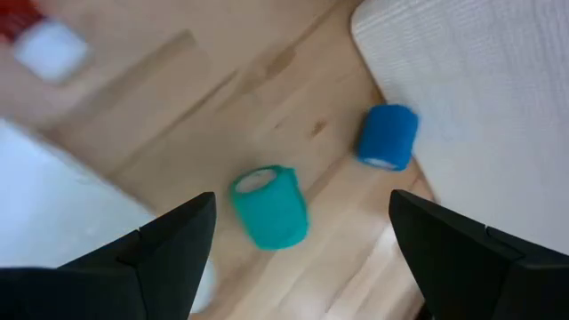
Question: Set the gripper width for the small green roll at <269, 203>: how wide is it?
(A) 48 millimetres
(B) 30 millimetres
Answer: (A)

Question: Can you see whether the small green roll at <269, 203> or the white cap at <50, 49> is farther from the camera?
(A) the white cap
(B) the small green roll
Answer: (B)

